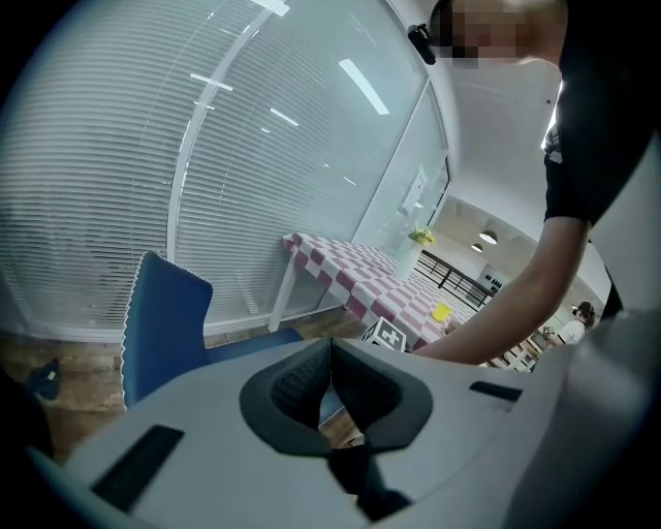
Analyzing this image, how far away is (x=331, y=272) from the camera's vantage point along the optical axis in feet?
2.160

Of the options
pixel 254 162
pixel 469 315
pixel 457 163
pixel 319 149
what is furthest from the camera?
pixel 457 163

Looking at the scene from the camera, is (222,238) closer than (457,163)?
Yes

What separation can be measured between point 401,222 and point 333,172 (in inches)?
48.45

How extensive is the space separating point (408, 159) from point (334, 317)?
1743mm

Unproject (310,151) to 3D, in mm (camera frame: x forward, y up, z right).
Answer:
(668, 542, -111)

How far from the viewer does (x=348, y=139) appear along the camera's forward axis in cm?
75.3

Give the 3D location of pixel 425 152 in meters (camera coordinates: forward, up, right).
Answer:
(1.313, 1.162, 0.975)

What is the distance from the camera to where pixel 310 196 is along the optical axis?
2.671 feet

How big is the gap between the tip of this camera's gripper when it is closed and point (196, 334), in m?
0.455

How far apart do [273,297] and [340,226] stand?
2.244 ft

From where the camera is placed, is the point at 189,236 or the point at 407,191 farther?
the point at 407,191

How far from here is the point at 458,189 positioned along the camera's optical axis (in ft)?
7.785

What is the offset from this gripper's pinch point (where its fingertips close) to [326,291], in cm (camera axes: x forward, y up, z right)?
(135.4, -23.4, -6.6)

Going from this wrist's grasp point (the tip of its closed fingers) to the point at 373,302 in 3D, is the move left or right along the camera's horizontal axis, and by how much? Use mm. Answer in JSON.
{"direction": "right", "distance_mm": 134}

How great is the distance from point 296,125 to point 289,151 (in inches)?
4.88

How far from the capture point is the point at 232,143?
0.447 meters

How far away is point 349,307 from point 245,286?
623 mm

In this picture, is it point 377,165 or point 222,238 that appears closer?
point 222,238

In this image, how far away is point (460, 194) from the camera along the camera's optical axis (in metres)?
2.357

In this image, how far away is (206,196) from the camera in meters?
0.485

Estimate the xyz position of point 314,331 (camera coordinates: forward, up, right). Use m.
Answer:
(1.346, -0.634, -0.168)

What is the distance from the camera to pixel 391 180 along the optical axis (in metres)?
1.194

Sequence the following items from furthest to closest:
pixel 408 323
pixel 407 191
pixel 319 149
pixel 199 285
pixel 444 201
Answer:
pixel 444 201
pixel 407 191
pixel 319 149
pixel 408 323
pixel 199 285

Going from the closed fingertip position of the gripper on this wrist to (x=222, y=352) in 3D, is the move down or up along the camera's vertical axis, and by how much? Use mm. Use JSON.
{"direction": "down", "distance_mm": 243}

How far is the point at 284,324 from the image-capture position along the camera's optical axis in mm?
1240

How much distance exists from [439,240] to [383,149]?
4.577m
